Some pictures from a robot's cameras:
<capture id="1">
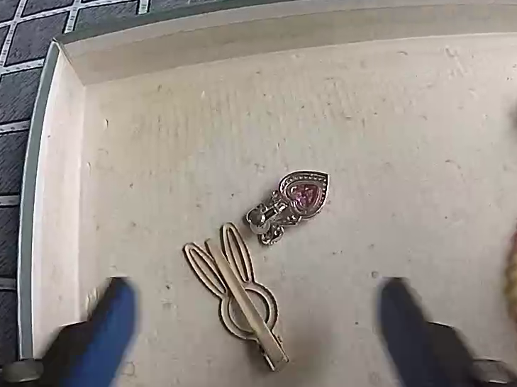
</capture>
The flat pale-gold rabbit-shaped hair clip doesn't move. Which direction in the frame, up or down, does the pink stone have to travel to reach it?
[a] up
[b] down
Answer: [b] down
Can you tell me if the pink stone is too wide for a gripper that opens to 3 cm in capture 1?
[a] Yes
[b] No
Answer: [b] No
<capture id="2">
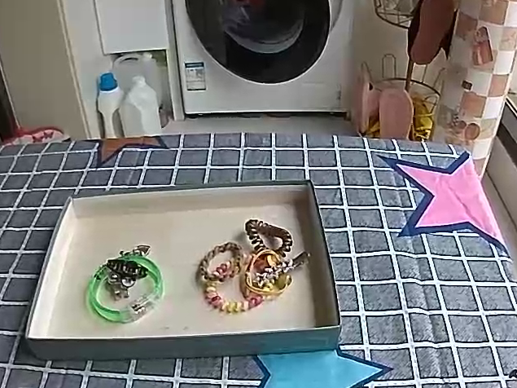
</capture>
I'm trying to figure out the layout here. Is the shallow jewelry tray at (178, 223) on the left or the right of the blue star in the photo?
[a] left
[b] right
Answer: [a] left
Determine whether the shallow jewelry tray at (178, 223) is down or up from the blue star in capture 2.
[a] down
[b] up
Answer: [b] up
